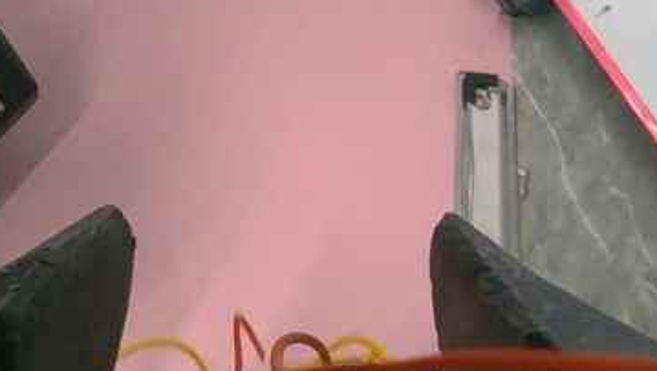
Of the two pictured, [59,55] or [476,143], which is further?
[476,143]

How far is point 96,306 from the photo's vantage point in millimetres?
127

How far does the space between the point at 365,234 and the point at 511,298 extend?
0.745 feet

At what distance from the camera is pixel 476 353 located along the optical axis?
11.2 centimetres

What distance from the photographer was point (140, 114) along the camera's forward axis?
31.2 centimetres

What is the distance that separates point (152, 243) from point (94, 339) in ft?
0.56

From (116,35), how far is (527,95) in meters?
0.20

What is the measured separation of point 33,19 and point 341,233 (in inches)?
5.93

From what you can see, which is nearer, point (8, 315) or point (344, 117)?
point (8, 315)

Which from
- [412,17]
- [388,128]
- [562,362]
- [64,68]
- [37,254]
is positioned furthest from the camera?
[412,17]

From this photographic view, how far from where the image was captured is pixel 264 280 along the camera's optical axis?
0.31 metres

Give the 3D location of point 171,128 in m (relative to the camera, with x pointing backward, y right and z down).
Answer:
(-0.314, -0.063, -0.023)

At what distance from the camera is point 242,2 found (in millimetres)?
346

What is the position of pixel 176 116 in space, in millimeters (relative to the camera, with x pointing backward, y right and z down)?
(-317, -62, -28)

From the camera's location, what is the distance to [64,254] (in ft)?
0.38

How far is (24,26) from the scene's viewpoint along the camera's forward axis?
30.6 cm

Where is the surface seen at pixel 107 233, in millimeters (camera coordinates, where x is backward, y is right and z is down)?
(-133, -37, 8)

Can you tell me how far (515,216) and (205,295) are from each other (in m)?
0.14

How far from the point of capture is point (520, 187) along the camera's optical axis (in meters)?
0.36

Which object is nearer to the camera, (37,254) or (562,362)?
(562,362)

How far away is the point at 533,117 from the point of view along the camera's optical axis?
38.6 cm

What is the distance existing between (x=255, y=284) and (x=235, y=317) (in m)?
0.01

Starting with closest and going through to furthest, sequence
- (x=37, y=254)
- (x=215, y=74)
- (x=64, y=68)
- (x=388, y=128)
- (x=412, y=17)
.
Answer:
(x=37, y=254) < (x=64, y=68) < (x=215, y=74) < (x=388, y=128) < (x=412, y=17)
